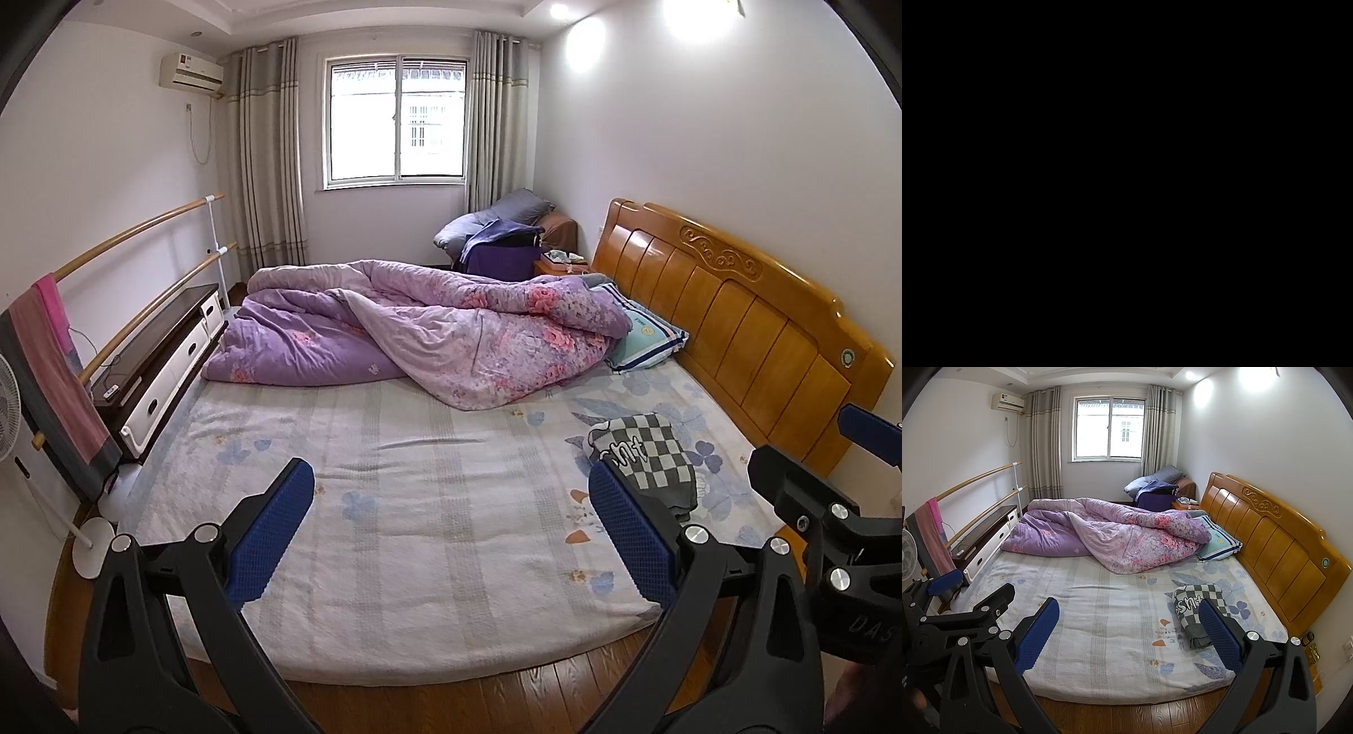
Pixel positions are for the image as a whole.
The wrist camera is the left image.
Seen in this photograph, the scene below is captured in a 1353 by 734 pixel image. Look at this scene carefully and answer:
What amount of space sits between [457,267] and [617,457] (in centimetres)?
225.3

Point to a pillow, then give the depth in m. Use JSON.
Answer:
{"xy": [642, 333], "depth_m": 1.337}

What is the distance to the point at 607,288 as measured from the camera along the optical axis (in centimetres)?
170.2

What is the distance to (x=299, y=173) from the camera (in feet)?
8.977

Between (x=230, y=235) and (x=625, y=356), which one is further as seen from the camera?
(x=230, y=235)

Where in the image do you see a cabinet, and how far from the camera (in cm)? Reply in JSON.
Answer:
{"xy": [170, 350], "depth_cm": 162.0}

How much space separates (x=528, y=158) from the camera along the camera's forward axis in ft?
9.935

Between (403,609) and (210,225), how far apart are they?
115.37 inches

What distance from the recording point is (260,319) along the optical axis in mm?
1320

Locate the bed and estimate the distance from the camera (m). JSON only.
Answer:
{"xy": [393, 508], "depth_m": 0.779}

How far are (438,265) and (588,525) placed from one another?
311.7 cm

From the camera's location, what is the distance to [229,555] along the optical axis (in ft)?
0.219

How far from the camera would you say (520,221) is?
262.9 centimetres

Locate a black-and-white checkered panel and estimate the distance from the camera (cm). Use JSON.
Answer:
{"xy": [648, 457], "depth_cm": 81.4}

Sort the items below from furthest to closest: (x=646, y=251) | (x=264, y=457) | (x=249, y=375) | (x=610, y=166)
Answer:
(x=610, y=166) → (x=646, y=251) → (x=249, y=375) → (x=264, y=457)

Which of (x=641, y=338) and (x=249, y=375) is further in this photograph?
(x=641, y=338)

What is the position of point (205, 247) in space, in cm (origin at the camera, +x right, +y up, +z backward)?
(-225.0, 105.7, -243.8)

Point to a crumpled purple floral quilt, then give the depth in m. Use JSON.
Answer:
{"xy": [428, 333], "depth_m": 1.218}

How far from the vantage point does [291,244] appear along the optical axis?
120.63 inches

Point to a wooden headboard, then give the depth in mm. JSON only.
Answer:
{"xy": [734, 315], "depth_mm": 1000}

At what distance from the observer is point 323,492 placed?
79.9cm

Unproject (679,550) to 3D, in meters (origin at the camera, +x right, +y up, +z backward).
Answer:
(0.055, -0.046, -0.062)

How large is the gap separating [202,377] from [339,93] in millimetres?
3059
